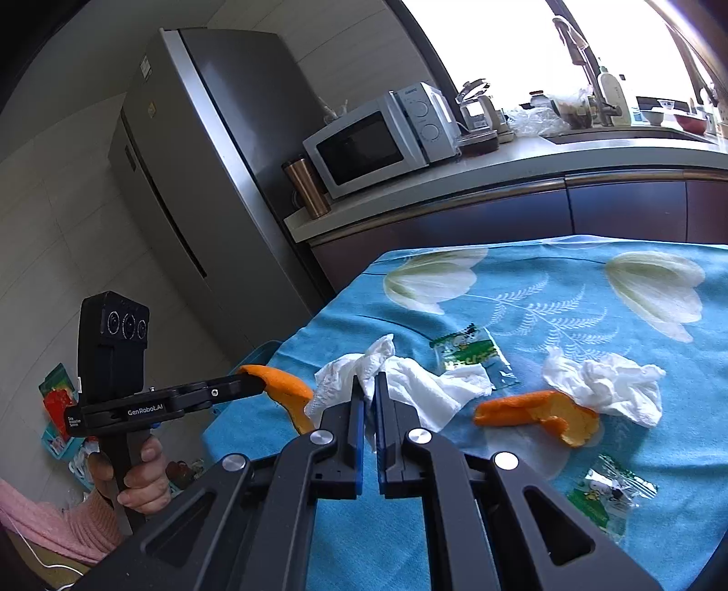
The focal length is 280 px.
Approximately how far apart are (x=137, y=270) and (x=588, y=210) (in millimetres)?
1796

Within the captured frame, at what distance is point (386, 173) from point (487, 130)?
400 mm

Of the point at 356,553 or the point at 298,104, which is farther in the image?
the point at 298,104

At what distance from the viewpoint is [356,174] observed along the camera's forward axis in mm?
812

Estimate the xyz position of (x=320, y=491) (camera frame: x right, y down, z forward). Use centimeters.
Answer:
(-1.3, 4.9, 6.6)

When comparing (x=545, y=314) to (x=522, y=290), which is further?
(x=522, y=290)

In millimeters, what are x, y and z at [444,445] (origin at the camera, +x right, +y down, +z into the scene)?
(23, 38, 73)

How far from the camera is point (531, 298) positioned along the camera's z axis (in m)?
0.25

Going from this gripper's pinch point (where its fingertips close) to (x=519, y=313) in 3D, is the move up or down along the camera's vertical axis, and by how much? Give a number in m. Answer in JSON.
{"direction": "up", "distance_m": 0.038}

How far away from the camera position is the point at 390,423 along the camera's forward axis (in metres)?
0.09

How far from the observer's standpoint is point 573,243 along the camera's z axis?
0.26 metres

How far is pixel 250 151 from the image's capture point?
698mm

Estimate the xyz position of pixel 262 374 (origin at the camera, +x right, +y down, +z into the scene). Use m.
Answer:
(-0.076, 0.044, 0.193)

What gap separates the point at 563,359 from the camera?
16.6 cm

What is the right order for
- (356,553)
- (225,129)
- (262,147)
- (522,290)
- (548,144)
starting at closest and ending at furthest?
(356,553) → (522,290) → (548,144) → (225,129) → (262,147)

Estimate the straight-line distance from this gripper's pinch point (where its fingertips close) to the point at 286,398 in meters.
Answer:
0.09

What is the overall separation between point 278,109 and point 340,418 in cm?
109.4

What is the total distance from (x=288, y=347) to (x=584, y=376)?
35.4 centimetres

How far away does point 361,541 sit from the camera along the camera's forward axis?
0.463ft

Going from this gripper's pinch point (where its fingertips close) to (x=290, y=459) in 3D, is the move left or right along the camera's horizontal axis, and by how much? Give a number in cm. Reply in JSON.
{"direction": "left", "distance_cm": 2.2}

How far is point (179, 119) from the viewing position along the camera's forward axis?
56.0 centimetres

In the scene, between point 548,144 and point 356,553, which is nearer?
point 356,553

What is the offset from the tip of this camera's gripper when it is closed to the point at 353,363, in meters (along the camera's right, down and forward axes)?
(-0.007, -0.012, 0.010)

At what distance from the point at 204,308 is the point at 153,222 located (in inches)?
20.03

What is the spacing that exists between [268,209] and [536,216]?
71.4 cm

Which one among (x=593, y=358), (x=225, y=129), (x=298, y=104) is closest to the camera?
(x=593, y=358)

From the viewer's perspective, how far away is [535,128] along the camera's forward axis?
2.094 feet
